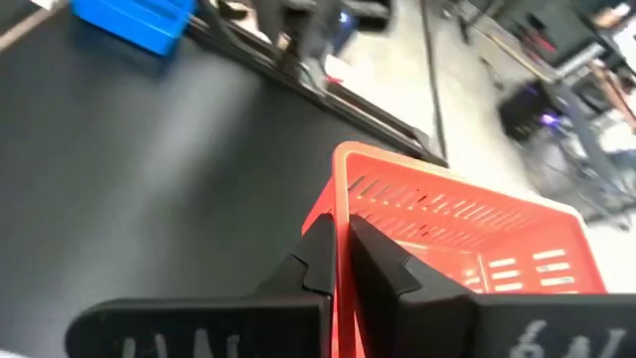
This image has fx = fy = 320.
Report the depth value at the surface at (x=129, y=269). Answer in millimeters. ~363 millimeters.
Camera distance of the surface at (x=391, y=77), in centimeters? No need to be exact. ~264 centimeters.
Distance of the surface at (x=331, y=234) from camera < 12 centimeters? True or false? True.
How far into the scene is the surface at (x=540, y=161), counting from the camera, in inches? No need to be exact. ~125 inches.
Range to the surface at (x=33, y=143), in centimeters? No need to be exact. ~38 centimeters.
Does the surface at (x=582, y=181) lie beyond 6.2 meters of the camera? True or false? False.
